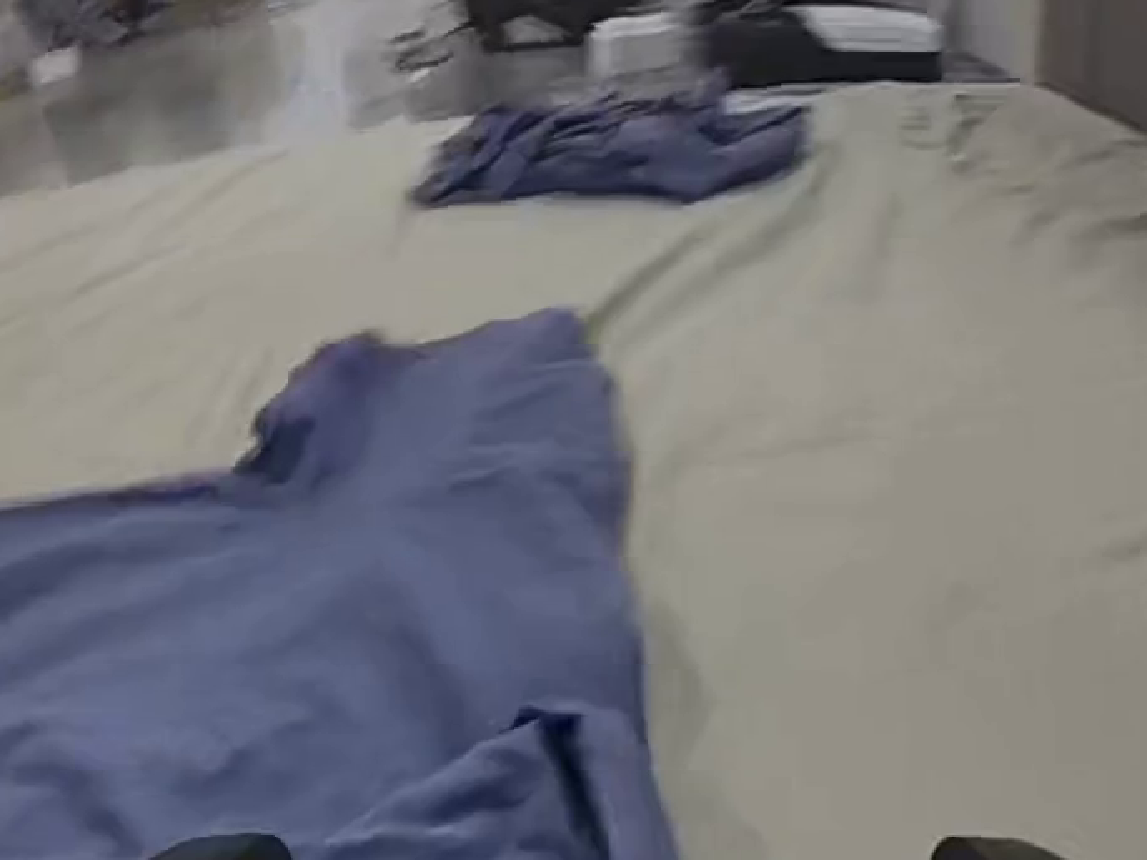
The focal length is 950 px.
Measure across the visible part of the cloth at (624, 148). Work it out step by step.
True size ≈ 34.2 cm
Edge pixels: (438, 151), (805, 146)
Size in pixels = sqrt((805 - 438)^2 + (151 - 146)^2) = 367 px
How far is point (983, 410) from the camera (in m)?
0.479
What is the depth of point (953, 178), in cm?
80.7
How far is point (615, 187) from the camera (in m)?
0.779
